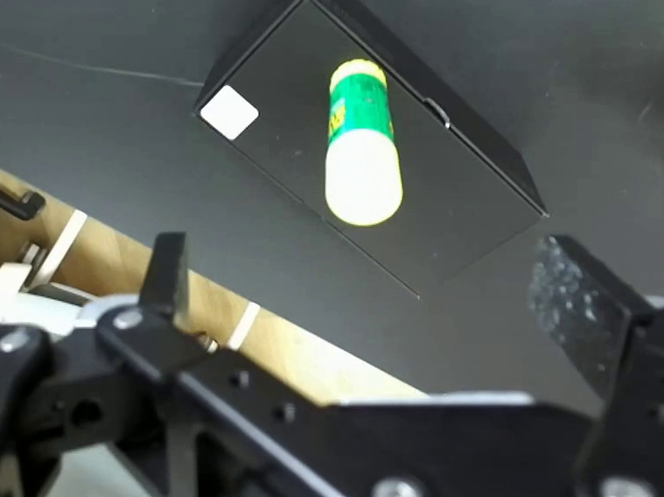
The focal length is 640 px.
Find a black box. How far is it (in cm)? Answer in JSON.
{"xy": [455, 203], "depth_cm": 38.6}
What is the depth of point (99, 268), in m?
1.579
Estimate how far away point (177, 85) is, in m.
0.457
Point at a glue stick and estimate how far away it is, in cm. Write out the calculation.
Position in the image: (361, 139)
Edges: (327, 143), (394, 143)
Size in pixels = 394 - 327 = 67 px
True size ≈ 2.9 cm
Distance = focal length · true size / size in pixels = 640 · 2.9 / 67 = 27.7 cm
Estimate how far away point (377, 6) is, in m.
0.406
